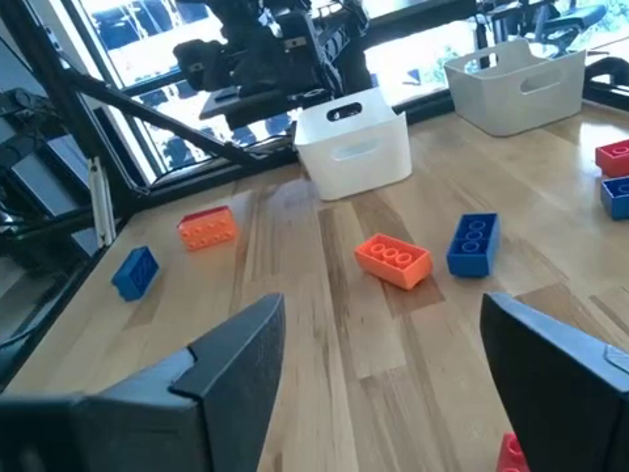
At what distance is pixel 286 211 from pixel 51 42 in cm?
41.7

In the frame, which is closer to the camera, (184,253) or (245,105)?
(184,253)

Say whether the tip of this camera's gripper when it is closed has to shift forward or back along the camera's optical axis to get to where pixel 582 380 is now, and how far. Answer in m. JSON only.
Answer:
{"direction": "back", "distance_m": 0.045}

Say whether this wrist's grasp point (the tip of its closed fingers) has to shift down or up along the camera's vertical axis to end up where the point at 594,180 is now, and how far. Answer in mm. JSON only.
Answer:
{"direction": "up", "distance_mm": 74}

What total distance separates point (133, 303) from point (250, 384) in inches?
17.45

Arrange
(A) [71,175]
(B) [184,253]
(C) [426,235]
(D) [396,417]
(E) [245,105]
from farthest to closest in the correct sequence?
(A) [71,175], (E) [245,105], (B) [184,253], (C) [426,235], (D) [396,417]

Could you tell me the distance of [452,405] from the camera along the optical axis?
0.245 metres

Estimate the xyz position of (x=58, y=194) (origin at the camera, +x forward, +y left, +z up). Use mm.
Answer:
(2724, 1567, 254)

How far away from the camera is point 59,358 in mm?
428

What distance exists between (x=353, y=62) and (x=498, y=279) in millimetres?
844

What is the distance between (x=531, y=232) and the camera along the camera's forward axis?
1.176ft

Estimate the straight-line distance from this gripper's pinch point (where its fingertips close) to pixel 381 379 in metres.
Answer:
0.189

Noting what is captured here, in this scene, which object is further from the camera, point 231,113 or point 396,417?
point 231,113

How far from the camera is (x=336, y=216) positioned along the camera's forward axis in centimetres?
50.2

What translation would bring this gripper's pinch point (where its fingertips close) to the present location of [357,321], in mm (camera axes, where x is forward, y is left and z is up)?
(227, -15, -49)

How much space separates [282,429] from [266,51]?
0.426 metres

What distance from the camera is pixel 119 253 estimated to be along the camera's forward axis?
0.618m

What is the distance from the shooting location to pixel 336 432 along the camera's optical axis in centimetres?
25.6

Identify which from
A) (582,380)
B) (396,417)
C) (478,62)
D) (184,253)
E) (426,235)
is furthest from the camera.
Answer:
(478,62)

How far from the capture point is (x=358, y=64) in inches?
40.66

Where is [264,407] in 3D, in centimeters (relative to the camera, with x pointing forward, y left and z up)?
(8.7, 1.0, -3.5)

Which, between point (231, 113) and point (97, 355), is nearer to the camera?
point (97, 355)

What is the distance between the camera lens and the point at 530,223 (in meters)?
0.370

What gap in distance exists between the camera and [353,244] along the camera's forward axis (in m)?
0.437

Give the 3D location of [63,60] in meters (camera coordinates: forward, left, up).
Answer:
(0.639, 0.361, 0.253)

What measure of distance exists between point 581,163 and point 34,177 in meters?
2.885

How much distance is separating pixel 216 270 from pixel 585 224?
36.9cm
